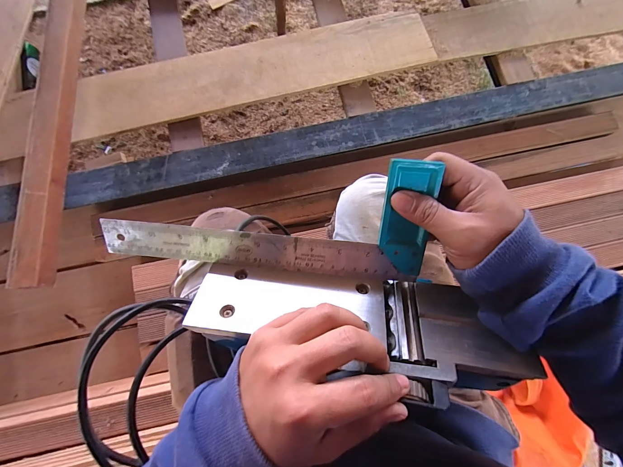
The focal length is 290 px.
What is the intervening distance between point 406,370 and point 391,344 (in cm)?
2.2

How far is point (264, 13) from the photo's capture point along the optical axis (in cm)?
205.4

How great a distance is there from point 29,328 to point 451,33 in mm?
1541

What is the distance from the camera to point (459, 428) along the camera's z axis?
11.87 inches

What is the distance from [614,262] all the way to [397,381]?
1058mm

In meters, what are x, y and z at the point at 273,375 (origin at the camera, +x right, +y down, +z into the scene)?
(-0.023, 0.087, 0.174)

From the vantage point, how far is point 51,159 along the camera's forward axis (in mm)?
674

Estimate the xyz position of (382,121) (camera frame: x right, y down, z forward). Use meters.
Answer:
(0.205, -0.326, 0.830)

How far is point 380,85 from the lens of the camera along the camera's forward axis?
192.7cm

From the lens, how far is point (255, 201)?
2.701 feet

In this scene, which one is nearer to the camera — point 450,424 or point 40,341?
point 450,424

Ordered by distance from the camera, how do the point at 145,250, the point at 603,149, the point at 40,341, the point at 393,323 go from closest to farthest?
the point at 393,323, the point at 145,250, the point at 40,341, the point at 603,149

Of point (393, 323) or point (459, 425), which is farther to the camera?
point (459, 425)

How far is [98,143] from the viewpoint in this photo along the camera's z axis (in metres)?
1.717

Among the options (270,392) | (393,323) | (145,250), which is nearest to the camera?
(270,392)

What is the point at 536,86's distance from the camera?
2.875ft

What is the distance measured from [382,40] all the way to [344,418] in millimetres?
986

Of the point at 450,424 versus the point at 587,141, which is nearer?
the point at 450,424

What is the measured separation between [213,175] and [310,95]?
1389 mm

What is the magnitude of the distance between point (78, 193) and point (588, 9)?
167.4 cm

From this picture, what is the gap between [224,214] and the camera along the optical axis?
37.2cm

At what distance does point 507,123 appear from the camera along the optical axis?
37.56 inches

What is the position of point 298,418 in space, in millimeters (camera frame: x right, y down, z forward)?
(-7, 103, 159)
